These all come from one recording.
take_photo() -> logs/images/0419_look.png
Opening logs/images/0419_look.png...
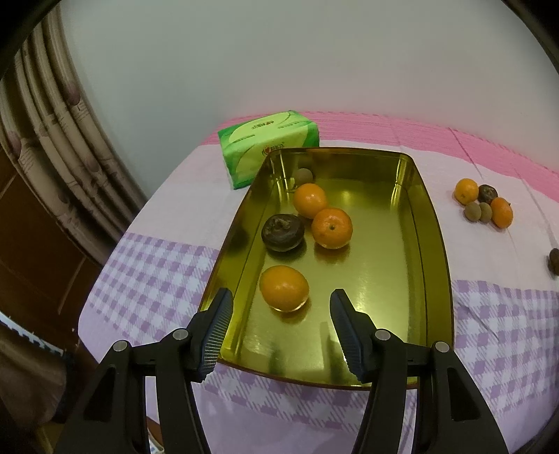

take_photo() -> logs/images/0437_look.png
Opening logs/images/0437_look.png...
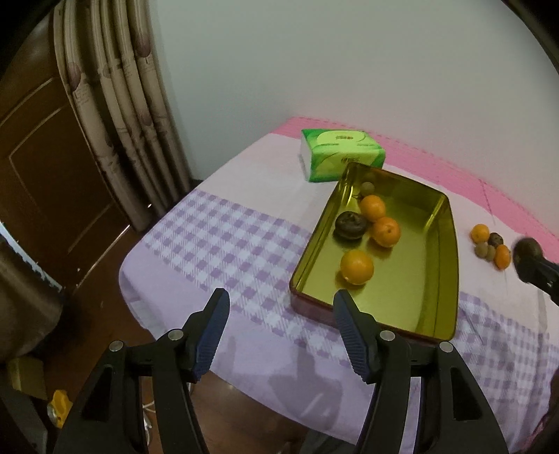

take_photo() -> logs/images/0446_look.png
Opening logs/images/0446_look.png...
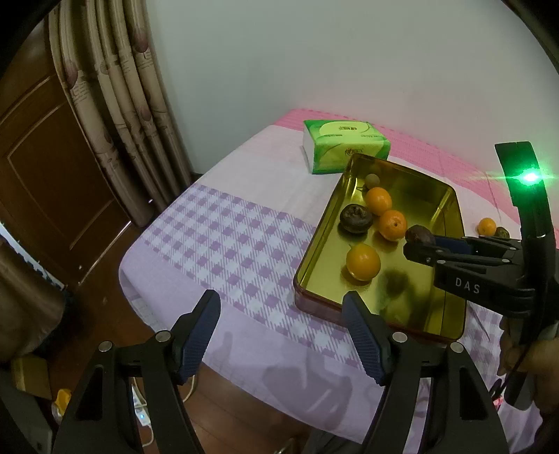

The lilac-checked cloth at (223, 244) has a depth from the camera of 10.6 inches.
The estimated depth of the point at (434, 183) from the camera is 10.3 inches.
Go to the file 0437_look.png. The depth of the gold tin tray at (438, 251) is 10.0 inches.
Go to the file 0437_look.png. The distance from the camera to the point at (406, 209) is 12.2 inches.
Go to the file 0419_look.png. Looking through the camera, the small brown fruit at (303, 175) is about 10.2 inches away.
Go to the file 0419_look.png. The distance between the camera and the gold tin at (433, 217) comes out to 6.0 inches.
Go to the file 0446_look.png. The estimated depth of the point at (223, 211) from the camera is 12.0 inches.
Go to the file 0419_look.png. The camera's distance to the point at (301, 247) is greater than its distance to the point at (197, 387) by 2.9 inches.
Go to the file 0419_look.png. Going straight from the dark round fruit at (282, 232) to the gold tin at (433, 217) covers 5.6 inches.
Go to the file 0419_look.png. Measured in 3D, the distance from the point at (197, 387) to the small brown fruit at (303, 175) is 10.2 inches.
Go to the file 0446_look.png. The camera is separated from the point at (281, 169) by 14.1 inches.
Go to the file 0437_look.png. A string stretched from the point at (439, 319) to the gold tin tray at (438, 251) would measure 4.4 inches.
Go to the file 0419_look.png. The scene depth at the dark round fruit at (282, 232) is 8.0 inches.
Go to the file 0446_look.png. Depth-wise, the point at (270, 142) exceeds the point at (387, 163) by 5.3 inches.
